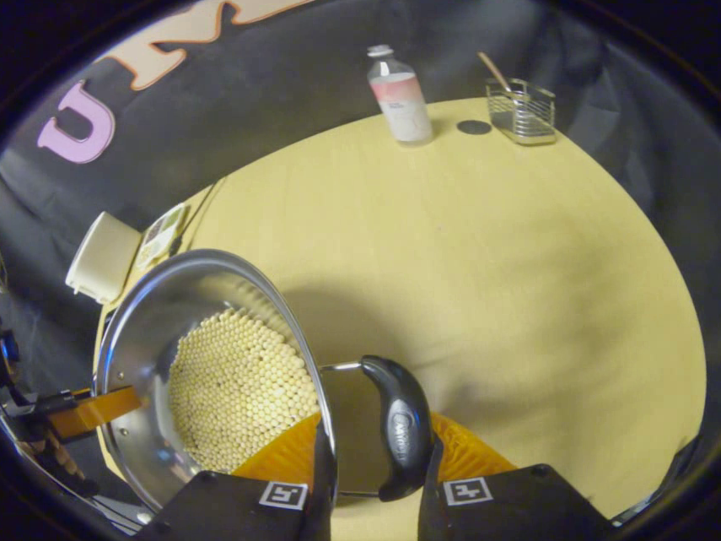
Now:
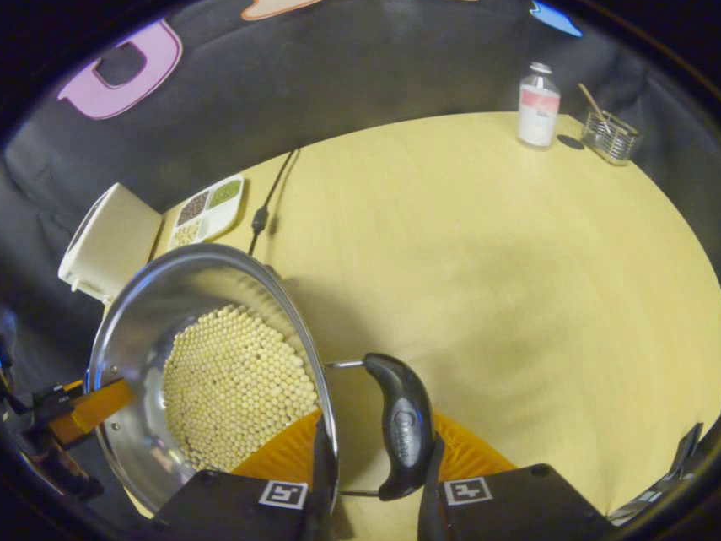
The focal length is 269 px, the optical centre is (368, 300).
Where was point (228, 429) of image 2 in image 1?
[233, 430]
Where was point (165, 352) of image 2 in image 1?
[170, 356]
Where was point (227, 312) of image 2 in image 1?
[228, 315]
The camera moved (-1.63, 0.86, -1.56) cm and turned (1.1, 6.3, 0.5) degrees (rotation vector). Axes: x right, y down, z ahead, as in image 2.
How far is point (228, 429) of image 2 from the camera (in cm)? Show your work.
Match in image 1: (233, 430)
Lens distortion: too large to triangulate
Depth ≈ 18.9 cm
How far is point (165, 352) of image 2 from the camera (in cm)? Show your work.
Match in image 1: (170, 356)
Lens distortion: too large to triangulate
Depth ≈ 22.3 cm
